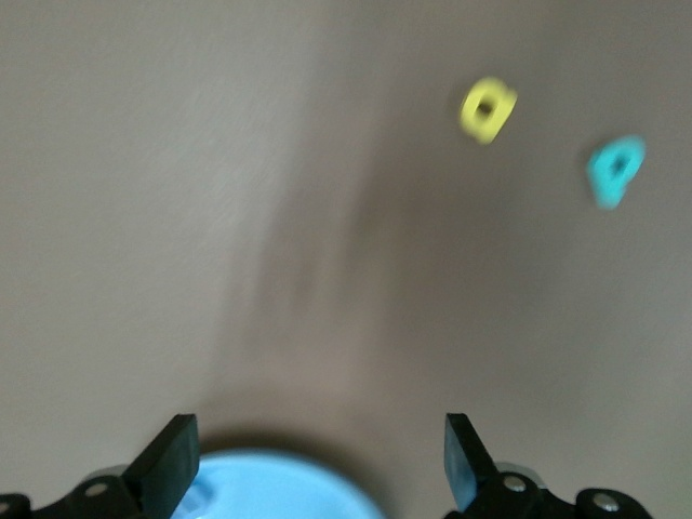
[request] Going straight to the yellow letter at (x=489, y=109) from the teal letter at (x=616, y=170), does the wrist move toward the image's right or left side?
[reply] Left.
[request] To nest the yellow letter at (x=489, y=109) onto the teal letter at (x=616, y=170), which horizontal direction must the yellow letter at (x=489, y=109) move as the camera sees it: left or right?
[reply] Right.
